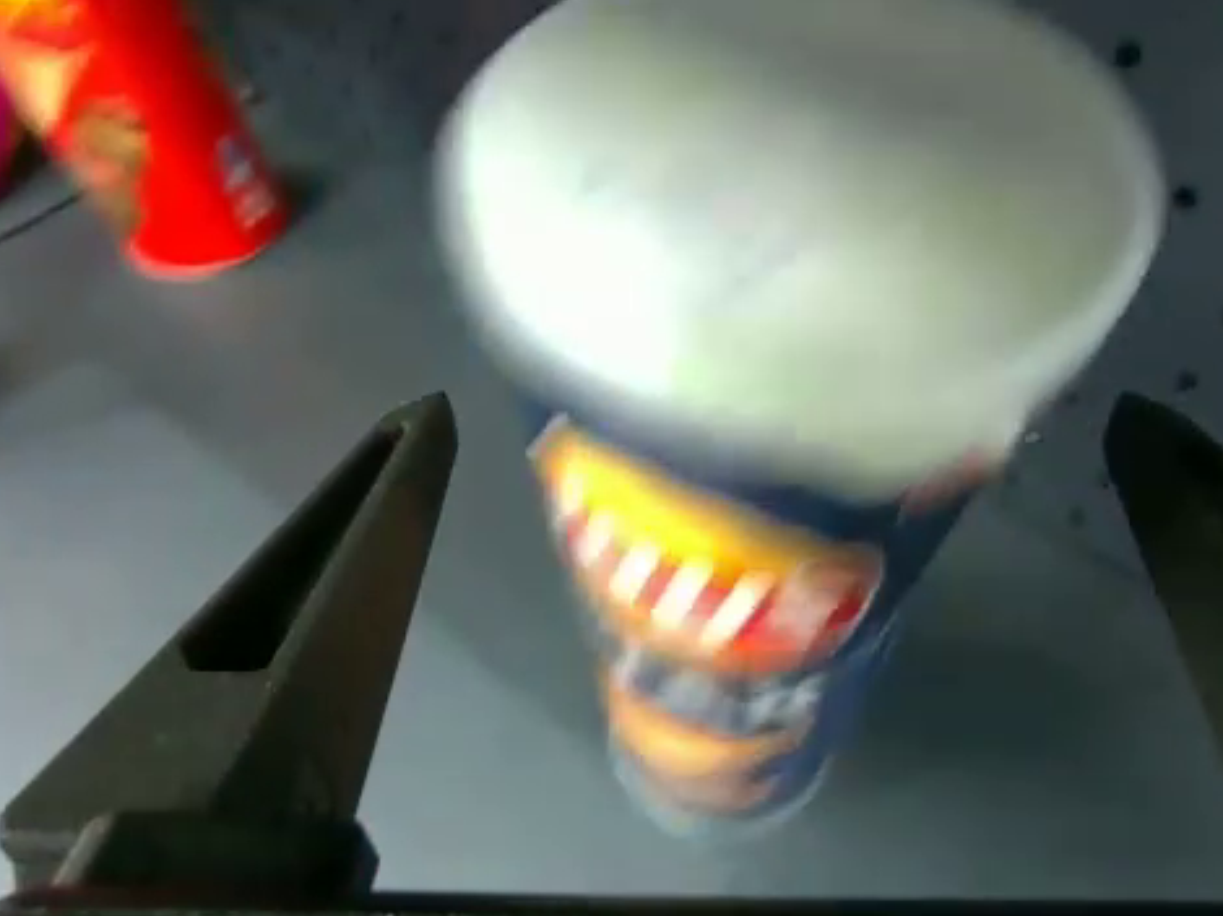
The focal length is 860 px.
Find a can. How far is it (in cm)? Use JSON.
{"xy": [92, 50], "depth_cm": 27.8}
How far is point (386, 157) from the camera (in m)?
0.400
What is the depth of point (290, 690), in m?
0.078
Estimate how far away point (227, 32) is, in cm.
39.8
